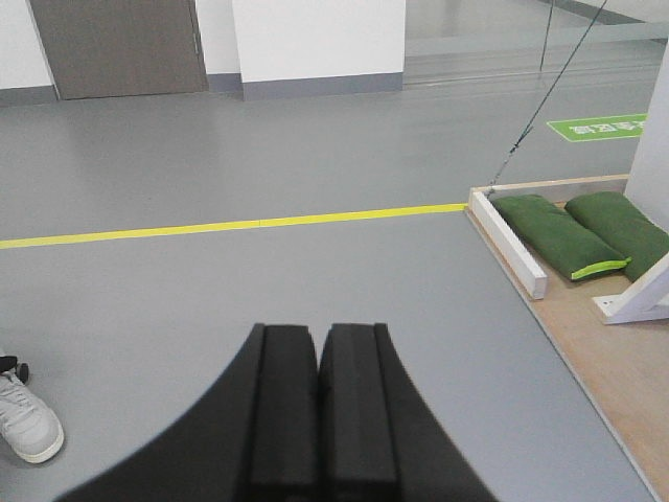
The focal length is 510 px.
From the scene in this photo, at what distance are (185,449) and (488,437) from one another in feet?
3.762

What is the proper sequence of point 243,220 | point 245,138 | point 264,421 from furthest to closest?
point 245,138
point 243,220
point 264,421

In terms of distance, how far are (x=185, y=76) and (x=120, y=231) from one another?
1.617 metres

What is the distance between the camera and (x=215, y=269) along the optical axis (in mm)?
1646

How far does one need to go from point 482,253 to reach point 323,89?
1.734 metres

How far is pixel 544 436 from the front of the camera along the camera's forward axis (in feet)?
3.571

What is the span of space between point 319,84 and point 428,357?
210.9cm

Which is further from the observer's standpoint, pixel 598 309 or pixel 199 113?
pixel 199 113

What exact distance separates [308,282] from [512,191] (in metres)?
0.800

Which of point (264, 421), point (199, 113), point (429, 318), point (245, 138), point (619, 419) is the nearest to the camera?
point (264, 421)

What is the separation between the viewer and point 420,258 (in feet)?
5.366

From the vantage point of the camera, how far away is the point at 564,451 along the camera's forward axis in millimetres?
1057

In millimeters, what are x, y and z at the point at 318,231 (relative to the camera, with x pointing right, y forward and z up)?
(-9, 1806, -12)

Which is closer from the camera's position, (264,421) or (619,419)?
(264,421)

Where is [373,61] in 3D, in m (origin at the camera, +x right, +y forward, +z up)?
(0.305, 2.984, 0.963)

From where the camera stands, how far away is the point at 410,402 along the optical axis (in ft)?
0.350

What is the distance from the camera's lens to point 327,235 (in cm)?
177.6

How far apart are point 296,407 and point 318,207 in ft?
6.057

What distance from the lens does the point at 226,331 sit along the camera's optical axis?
1404mm

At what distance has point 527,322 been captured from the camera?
4.513 feet

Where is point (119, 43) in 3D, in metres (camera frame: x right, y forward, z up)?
(-1.183, 3.065, 1.089)

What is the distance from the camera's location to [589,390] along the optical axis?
3.827ft

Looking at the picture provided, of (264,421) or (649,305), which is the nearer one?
(264,421)
